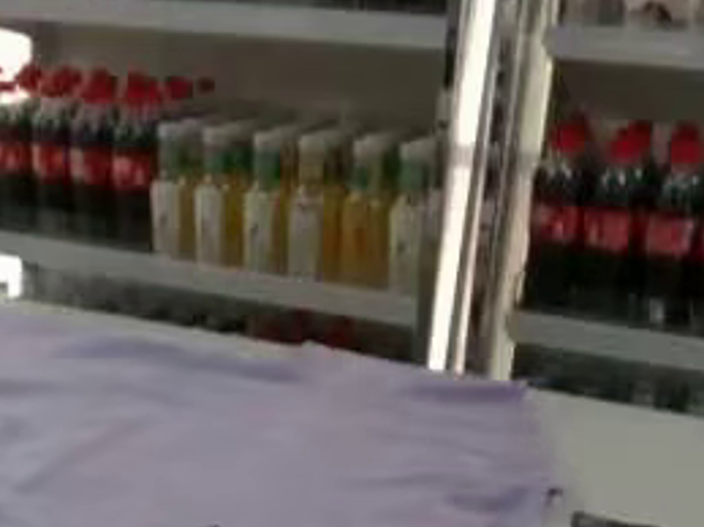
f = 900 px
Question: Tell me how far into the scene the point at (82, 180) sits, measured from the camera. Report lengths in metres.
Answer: 1.042

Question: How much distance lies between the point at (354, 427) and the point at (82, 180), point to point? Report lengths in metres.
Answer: 0.651

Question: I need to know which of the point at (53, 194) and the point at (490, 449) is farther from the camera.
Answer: point at (53, 194)

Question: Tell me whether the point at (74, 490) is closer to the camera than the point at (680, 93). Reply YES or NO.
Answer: YES.

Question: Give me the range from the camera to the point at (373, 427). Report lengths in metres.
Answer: 0.498

